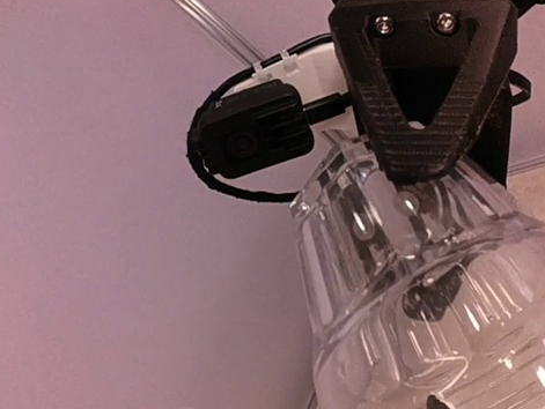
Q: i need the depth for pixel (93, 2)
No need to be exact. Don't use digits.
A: Six hundred fifty-four millimetres
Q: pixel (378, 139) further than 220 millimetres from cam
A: No
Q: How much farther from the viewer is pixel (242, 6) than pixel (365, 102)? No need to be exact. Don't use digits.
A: Six hundred twenty-nine millimetres
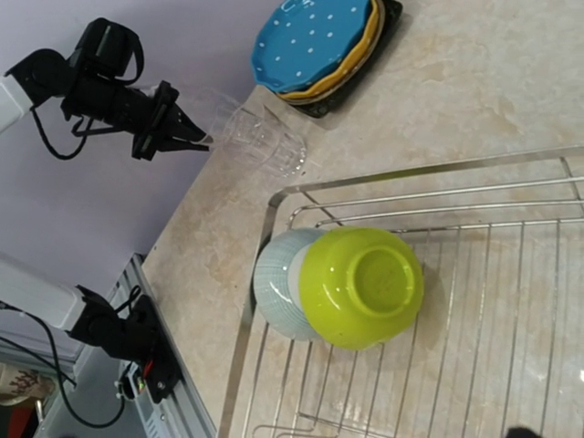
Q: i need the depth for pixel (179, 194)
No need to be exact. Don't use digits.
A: Eight hundred sixty-five millimetres
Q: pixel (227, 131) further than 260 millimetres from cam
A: Yes
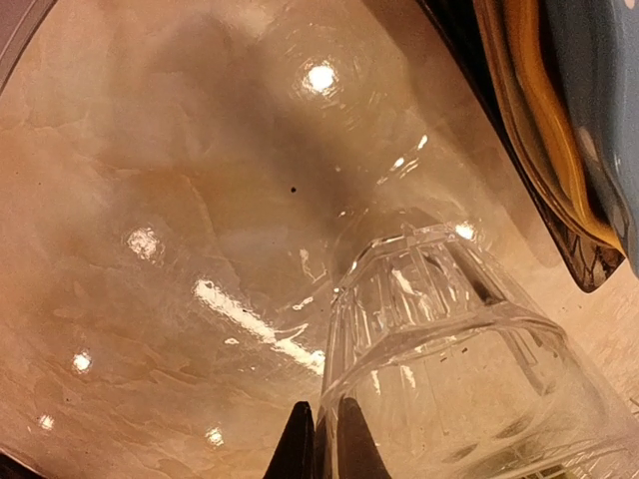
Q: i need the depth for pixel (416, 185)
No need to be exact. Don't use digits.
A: One hundred thirty millimetres
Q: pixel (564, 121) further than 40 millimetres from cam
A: Yes
